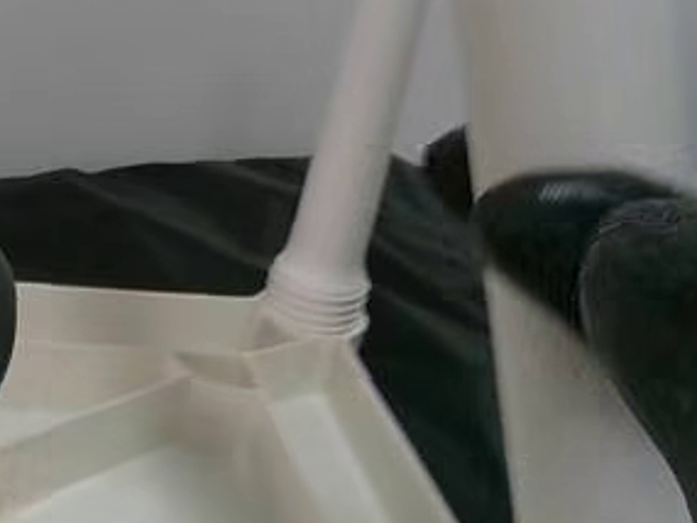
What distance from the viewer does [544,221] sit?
0.118 m

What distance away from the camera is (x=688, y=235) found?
3.55 inches

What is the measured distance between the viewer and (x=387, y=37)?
407 mm

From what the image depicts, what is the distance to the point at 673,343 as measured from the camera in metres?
0.090

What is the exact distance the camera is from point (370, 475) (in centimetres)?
35.3

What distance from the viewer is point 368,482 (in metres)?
0.352

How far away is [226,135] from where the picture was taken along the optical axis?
0.816m

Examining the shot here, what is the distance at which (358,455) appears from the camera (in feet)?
1.192
